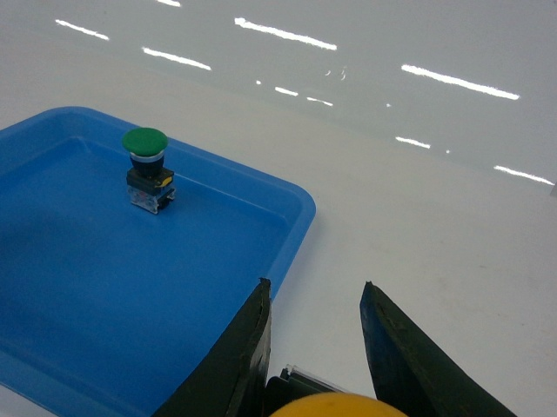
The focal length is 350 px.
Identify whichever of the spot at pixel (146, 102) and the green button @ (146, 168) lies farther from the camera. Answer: spot at pixel (146, 102)
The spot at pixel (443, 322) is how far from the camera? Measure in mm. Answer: 314
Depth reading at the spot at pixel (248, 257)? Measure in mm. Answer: 324
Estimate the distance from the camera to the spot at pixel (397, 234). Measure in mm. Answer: 387
